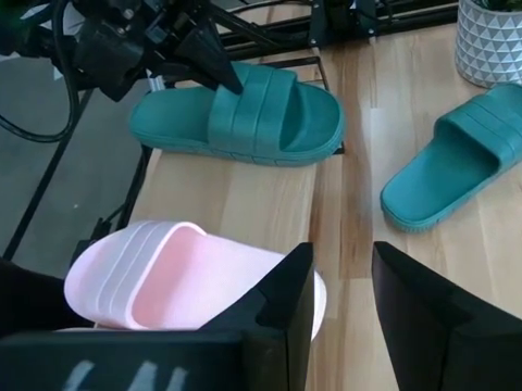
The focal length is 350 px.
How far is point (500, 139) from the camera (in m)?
0.436
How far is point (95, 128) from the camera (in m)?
2.206
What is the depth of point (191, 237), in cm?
32.7
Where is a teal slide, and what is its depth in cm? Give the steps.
Position in the image: (235, 114)
Endpoints: (231, 159), (246, 63)
Size in the image = √((246 − 231)² + (159 − 63)²) = 97 px
Physical size ≈ 10.4 cm
Depth = focal length × physical size ÷ size in the image = 350 × 10.4 ÷ 97 = 37.5 cm
